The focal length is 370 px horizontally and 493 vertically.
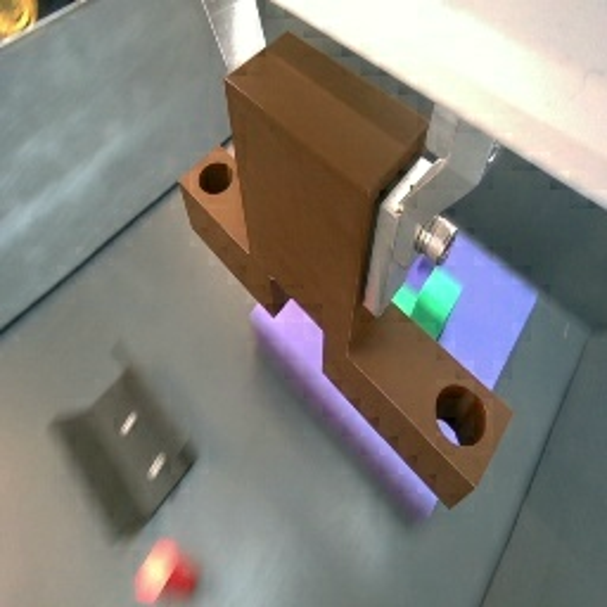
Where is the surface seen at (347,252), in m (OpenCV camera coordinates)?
(0.016, -0.012, 0.118)

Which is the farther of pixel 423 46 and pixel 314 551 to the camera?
pixel 314 551

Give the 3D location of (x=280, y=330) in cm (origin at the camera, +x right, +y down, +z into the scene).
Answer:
(-1.7, 2.2, 39.8)

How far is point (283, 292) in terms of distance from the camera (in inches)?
7.66

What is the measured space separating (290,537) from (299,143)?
0.329m

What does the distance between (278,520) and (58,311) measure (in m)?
0.339

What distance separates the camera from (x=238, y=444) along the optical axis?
40.0cm

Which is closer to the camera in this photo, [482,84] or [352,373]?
[482,84]

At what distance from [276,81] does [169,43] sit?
518 millimetres

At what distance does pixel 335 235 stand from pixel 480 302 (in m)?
0.354

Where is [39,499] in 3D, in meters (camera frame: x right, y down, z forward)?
(-0.264, 0.151, 0.375)

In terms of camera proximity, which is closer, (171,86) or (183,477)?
(183,477)

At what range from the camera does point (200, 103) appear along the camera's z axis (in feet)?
1.871

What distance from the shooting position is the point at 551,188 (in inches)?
17.14

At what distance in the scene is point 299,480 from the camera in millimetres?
386

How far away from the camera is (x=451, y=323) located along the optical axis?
0.403m

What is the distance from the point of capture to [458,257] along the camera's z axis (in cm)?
44.0

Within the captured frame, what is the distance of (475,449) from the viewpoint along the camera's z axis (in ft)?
0.464

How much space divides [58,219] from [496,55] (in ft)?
1.784

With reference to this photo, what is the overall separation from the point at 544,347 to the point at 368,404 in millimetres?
396

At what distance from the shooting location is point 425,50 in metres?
0.069

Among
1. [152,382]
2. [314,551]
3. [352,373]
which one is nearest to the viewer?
[352,373]

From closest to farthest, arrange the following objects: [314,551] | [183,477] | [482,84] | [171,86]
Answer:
[482,84] → [314,551] → [183,477] → [171,86]
